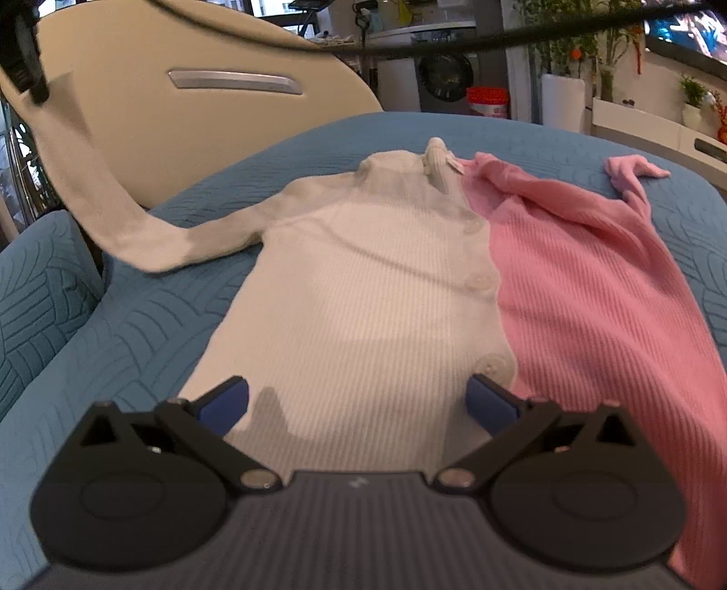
The scene depth at the beige rounded headboard seen at 204,100 is 663 millimetres.
By my estimate, the blue quilted bed seen at 136,326 is 256 millimetres from the camera.
The scene depth at the spot at 446,118 is 678 millimetres.
Between the spot at 587,303 and the spot at 506,61, the object deeper in the scene is the spot at 506,61.
The z-distance from the camera to the spot at 566,331 is 161 millimetres.
The camera is separated from the spot at 504,197 by 302 millimetres.
Of the spot at 460,229 and the spot at 370,304, the lower depth value goes to the spot at 370,304.
